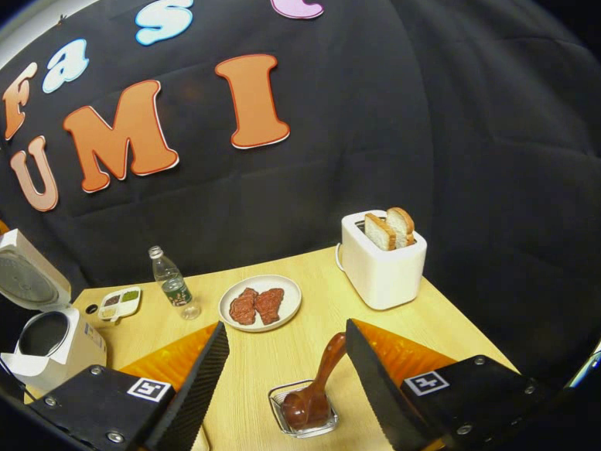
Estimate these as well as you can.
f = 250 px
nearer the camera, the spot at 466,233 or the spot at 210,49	The spot at 210,49
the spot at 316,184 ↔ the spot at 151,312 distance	65 centimetres
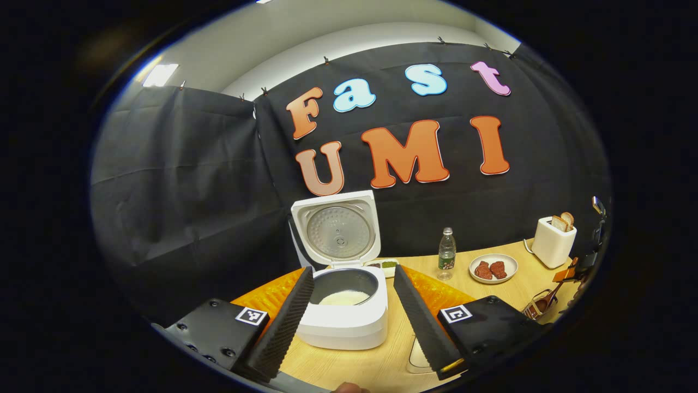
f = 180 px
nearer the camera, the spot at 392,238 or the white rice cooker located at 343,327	The white rice cooker located at 343,327
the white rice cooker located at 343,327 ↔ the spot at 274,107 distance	146 centimetres
